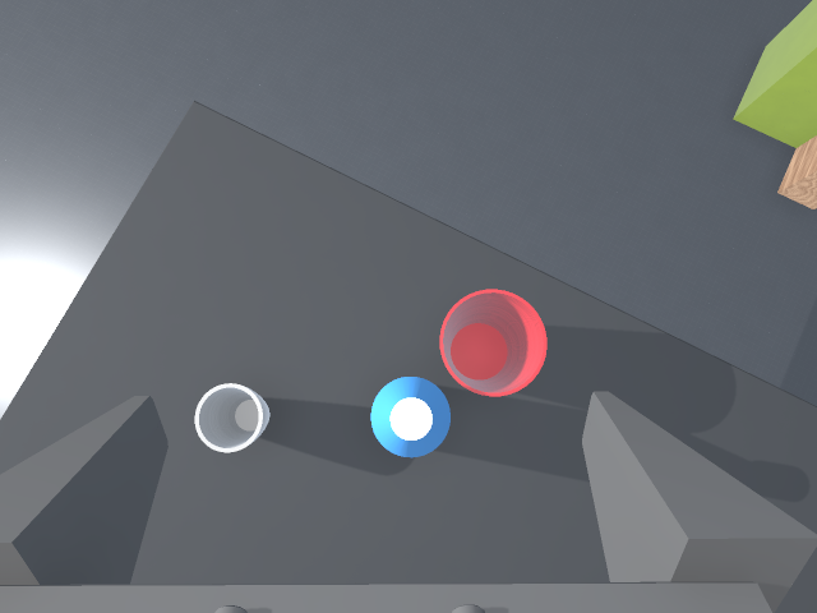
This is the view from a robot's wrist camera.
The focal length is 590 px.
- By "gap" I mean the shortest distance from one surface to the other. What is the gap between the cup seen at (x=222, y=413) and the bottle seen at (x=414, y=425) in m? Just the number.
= 0.098
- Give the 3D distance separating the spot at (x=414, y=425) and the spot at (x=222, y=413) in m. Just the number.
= 0.237
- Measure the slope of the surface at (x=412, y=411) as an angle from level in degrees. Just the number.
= 0
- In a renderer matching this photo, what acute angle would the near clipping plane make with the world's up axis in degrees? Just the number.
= 81
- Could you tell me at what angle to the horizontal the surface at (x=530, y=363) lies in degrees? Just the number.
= 82
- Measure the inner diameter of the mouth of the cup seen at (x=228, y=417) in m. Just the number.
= 0.052
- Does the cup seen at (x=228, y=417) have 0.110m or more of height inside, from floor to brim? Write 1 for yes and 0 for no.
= 0
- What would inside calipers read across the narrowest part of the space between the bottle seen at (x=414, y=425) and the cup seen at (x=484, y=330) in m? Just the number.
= 0.016
